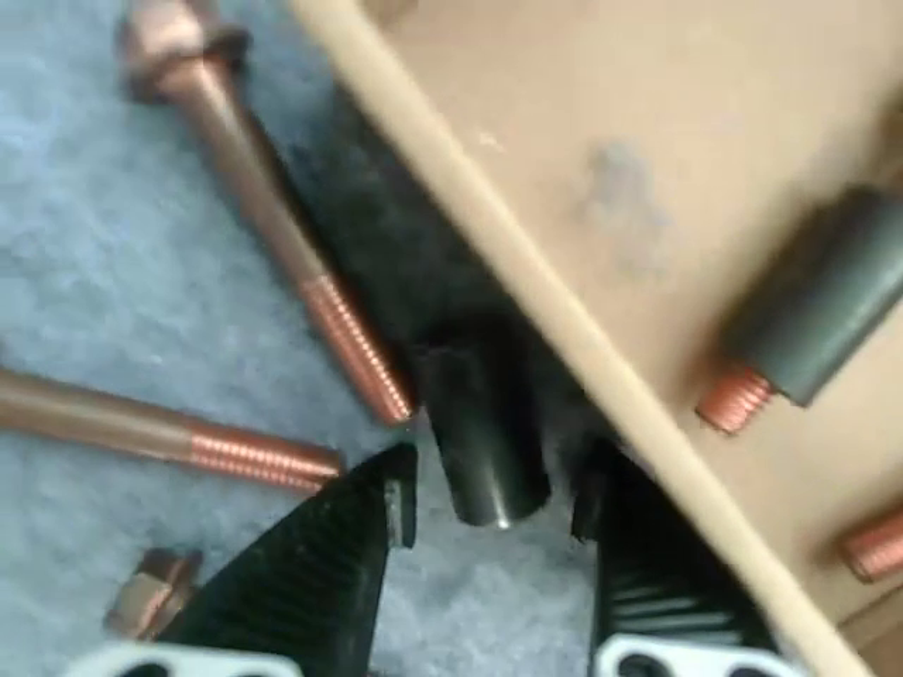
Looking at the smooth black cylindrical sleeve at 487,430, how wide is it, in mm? About 18 mm.
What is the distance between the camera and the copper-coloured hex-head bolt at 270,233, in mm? About 101 mm.
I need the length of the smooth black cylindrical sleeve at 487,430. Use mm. About 35 mm.
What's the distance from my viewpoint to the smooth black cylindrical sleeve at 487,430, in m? About 0.104 m.
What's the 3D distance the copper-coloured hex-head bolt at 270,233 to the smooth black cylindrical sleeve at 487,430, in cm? About 4.7 cm.
